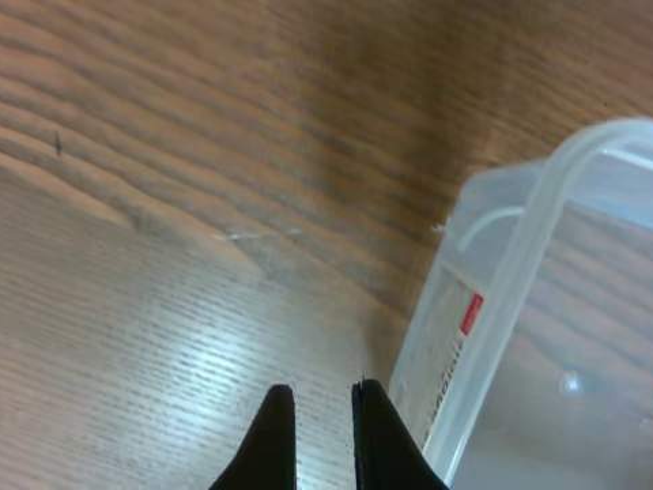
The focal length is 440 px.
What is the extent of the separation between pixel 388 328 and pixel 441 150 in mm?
85

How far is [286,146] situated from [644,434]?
0.23 m

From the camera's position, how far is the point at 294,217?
197 millimetres

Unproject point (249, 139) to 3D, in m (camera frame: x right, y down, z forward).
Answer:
(-0.033, -0.045, 0.192)

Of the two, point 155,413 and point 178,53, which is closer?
point 178,53

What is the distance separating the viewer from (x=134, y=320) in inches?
7.98

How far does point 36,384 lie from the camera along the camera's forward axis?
20.6 centimetres

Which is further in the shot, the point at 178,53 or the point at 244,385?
the point at 244,385

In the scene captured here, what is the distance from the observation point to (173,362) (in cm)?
20.6

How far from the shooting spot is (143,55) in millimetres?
187

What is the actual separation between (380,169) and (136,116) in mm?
106

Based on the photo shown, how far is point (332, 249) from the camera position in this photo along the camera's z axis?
20.0 centimetres

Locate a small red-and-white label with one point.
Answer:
(468, 313)

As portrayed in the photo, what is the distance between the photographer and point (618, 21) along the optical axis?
0.19 meters

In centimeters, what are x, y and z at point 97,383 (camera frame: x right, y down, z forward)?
(-10.5, 6.3, 20.7)

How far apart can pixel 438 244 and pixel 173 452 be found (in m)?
0.16

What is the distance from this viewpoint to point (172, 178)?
0.636 feet
